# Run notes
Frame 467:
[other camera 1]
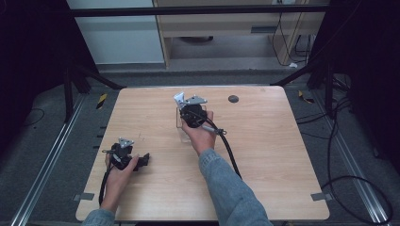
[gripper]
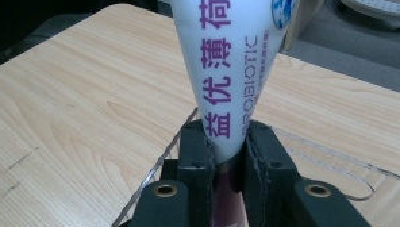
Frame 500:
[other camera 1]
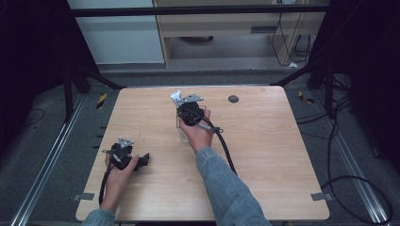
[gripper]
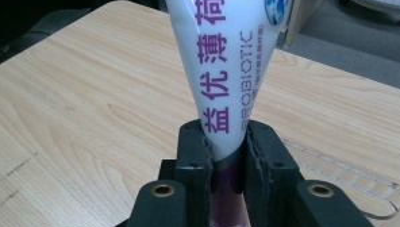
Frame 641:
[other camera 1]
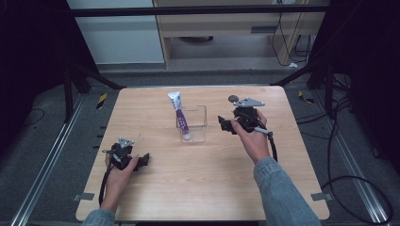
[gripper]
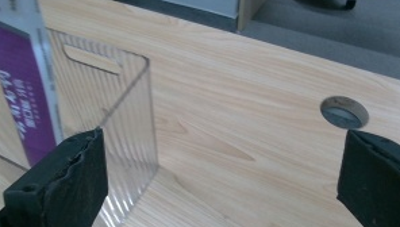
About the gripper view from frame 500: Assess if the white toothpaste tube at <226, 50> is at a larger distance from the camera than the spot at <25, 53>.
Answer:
Nope.
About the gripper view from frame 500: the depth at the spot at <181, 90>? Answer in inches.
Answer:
About 12 in.
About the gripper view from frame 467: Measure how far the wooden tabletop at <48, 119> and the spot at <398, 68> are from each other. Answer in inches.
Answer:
The distance is about 58 in.
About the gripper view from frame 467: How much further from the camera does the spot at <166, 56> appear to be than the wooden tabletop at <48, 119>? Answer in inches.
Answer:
Around 3 in, I think.
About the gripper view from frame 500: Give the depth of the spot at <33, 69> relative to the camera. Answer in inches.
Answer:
The spot at <33, 69> sits about 13 in away.
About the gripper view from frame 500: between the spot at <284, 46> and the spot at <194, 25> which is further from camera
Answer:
The spot at <284, 46>.
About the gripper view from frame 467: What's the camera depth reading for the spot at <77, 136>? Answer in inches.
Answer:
The camera is 11 in from the spot at <77, 136>.
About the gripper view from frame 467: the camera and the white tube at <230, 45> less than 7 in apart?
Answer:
Yep.
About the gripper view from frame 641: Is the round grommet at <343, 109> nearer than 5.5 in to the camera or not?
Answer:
Nope.
